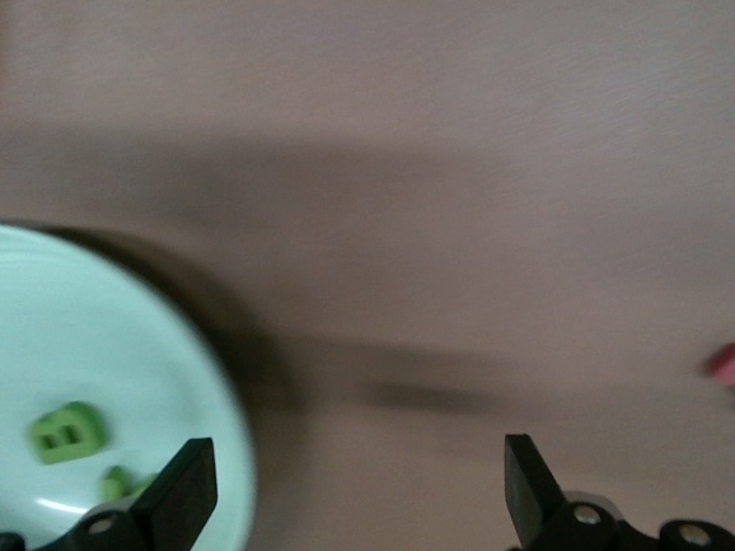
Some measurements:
Operator: Would the green N-shaped letter @ (69,433) make it through a 60mm-wide passage? Format: JSON
Robot: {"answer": true}
